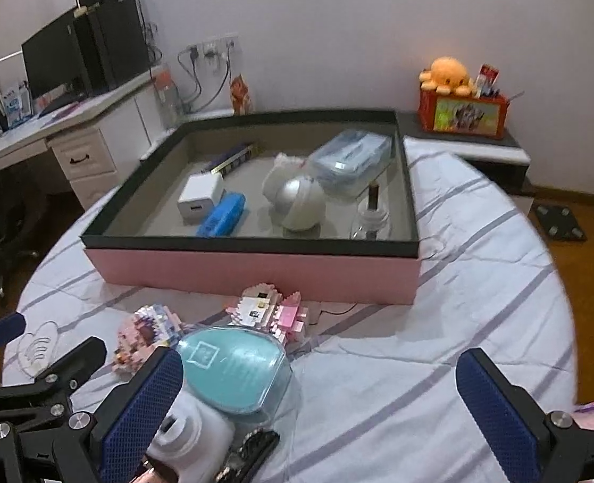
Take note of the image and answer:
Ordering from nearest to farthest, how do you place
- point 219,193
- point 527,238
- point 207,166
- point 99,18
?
1. point 527,238
2. point 219,193
3. point 207,166
4. point 99,18

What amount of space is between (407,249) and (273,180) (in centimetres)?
14.1

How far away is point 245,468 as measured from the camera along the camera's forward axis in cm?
14.9

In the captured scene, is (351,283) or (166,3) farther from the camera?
(166,3)

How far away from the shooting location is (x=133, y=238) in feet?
0.769

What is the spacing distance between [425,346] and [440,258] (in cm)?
8.4

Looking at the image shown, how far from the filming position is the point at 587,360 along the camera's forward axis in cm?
73.6

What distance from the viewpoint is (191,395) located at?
0.170 m

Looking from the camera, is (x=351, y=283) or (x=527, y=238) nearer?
(x=351, y=283)

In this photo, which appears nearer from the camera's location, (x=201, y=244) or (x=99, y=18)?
(x=201, y=244)

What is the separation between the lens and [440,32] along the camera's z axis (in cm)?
101.6

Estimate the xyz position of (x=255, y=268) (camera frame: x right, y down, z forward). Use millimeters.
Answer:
(-29, 18, 226)

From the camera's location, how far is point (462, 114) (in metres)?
1.028

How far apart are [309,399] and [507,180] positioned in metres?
1.163

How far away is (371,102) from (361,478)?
1.374 metres

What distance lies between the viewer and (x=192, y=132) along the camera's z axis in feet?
1.364

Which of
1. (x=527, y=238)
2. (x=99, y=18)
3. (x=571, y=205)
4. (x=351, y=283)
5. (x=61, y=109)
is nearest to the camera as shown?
(x=351, y=283)

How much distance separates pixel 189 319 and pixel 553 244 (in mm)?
1506

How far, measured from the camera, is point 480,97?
98.0cm

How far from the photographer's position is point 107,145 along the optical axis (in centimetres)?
100.3

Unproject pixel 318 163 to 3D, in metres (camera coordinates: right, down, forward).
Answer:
(0.021, -0.078, 0.322)

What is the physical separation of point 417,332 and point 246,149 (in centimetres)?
29.9

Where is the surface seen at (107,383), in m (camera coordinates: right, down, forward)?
(-0.145, 0.104, 0.201)
